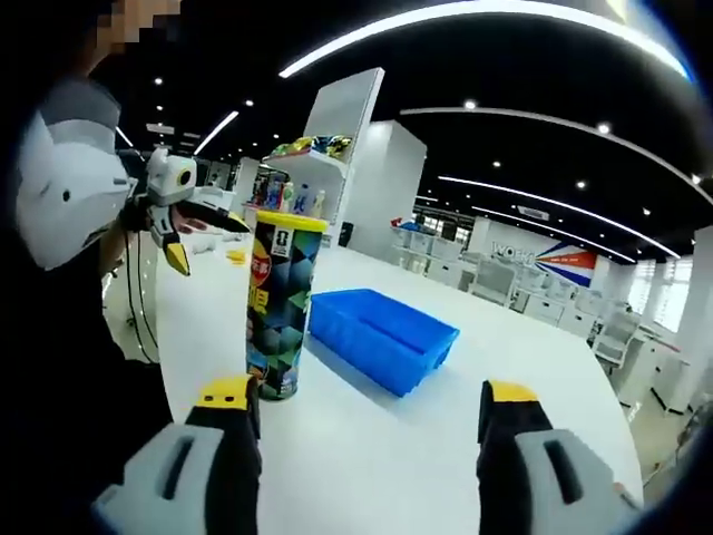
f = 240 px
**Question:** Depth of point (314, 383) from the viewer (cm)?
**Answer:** 28.6 centimetres

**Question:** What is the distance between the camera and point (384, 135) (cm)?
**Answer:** 295.1 centimetres

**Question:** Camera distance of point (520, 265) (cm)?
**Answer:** 201.9 centimetres

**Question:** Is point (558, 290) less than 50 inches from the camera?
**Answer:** no

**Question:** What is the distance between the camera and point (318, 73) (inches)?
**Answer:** 91.1 inches

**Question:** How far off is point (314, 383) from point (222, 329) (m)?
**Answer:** 0.190 metres

